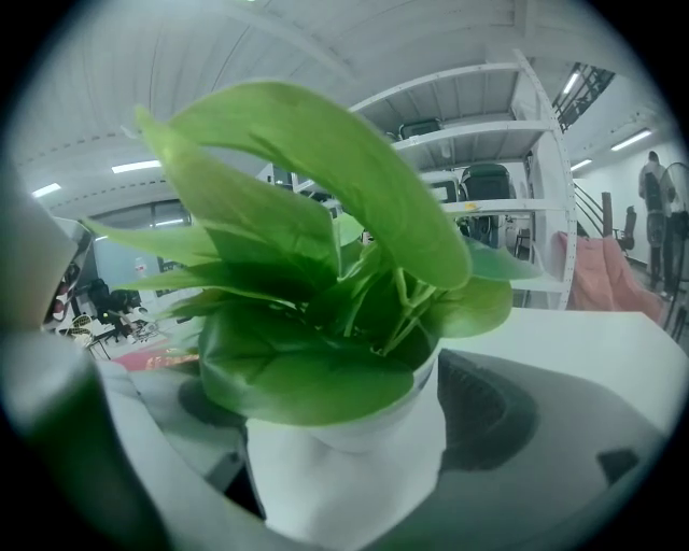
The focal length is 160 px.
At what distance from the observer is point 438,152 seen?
829mm

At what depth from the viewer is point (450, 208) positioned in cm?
71.7

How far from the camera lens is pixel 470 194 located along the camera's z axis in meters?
0.719

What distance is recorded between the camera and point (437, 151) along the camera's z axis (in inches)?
32.05

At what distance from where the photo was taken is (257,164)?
2.710m

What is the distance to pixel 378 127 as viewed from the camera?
1.076m

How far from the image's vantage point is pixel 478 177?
0.660 meters

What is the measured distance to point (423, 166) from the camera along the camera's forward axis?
1072 millimetres

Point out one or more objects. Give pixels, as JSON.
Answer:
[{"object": "white pot", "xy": [373, 432]}]
